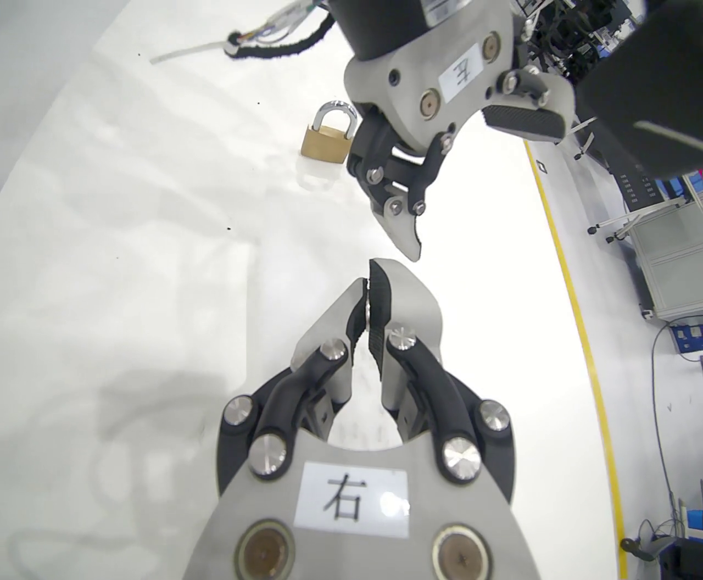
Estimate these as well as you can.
Prompt: Estimate how far the point at <457, 257> lies from the point at <332, 229> in the physical scene.
Response: Approx. 14.8cm.

Prompt: What is the depth separation between the point at <123, 449> and the white tabletop located at <137, 218>, the farther of the two?
Response: Approx. 4.6cm.

Prompt: Of the point at <459, 91> and the padlock located at <327, 138>, is the latter farther from the camera? (Y/N)
Response: Y.

Prompt: Check whether the distance from the camera to the point at <457, 257> exceeds 19cm. (Y/N)
Response: Y.

Prompt: Estimate the real-world distance between the point at <220, 188> and the white tabletop located at <137, 218>.
Response: Approx. 6.5cm.

